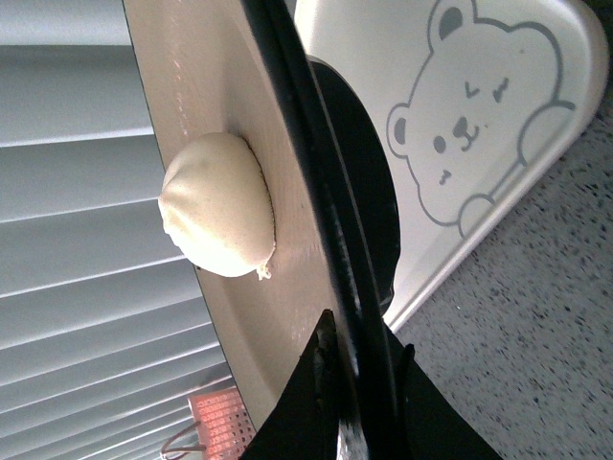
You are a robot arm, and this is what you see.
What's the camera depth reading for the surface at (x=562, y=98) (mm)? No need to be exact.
About 143 mm
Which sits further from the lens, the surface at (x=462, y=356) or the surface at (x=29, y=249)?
The surface at (x=29, y=249)
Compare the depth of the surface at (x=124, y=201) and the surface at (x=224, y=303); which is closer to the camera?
The surface at (x=224, y=303)
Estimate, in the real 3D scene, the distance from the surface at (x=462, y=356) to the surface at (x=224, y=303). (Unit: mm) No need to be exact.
About 151 mm
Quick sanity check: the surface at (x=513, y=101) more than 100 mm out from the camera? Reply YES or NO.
YES
